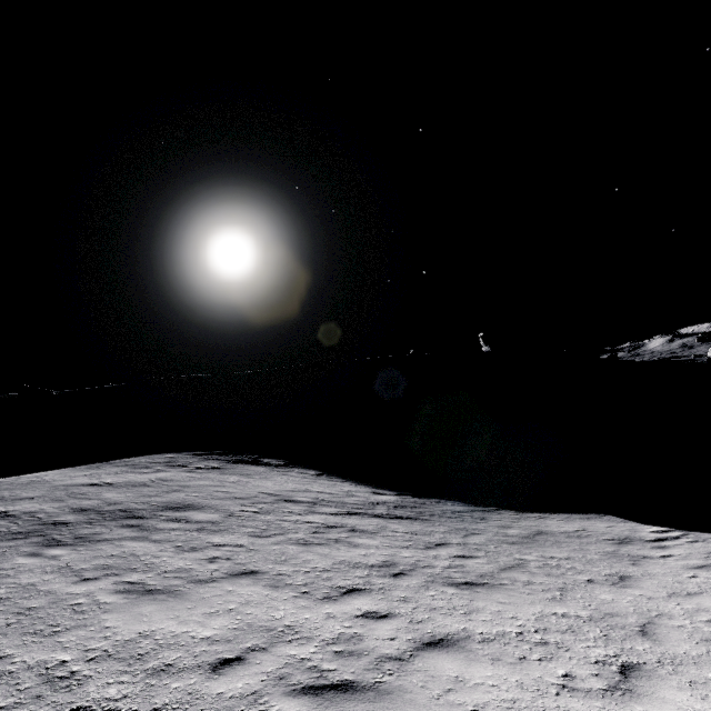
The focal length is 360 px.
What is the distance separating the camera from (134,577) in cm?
682

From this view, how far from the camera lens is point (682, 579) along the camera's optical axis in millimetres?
7566

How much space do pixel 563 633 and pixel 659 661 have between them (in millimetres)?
1089

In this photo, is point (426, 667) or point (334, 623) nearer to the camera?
point (426, 667)

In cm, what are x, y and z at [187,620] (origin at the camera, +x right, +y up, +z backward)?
(-249, -392, -526)

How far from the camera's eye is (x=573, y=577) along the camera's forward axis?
7699 millimetres

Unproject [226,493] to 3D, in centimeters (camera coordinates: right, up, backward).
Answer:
(-557, -595, -1530)

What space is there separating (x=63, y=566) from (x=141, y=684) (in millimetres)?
4947

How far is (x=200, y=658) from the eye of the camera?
435cm

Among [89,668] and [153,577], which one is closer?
[89,668]

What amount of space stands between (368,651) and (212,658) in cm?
195

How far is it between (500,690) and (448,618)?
1834mm

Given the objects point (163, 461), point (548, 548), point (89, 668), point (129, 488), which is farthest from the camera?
point (163, 461)

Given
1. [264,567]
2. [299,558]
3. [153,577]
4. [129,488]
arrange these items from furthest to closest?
[129,488]
[299,558]
[264,567]
[153,577]

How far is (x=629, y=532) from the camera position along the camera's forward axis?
1159 cm

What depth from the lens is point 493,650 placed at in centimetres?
475

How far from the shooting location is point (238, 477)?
19.0 metres

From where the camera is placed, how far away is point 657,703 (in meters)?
3.76

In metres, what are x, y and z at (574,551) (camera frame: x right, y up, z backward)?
(5.96, -5.33, -9.66)

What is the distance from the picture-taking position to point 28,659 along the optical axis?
14.0 ft

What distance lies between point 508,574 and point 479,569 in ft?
2.01

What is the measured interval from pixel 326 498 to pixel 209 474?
735 centimetres

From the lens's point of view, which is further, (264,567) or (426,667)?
(264,567)
